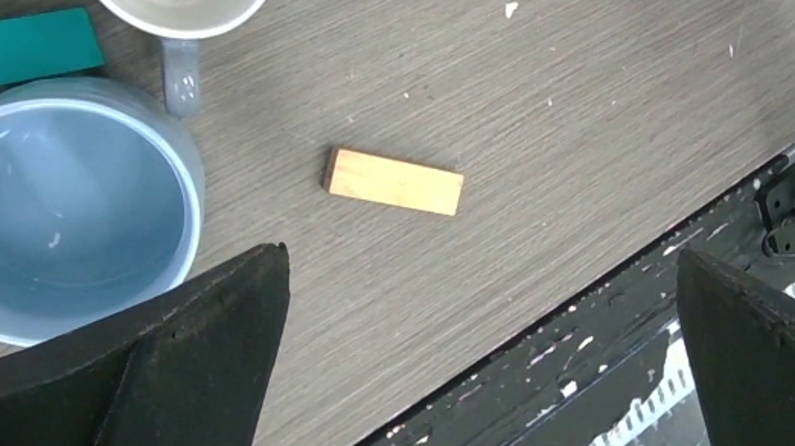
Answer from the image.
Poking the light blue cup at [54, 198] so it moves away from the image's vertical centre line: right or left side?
right

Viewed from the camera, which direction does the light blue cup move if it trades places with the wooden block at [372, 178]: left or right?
right

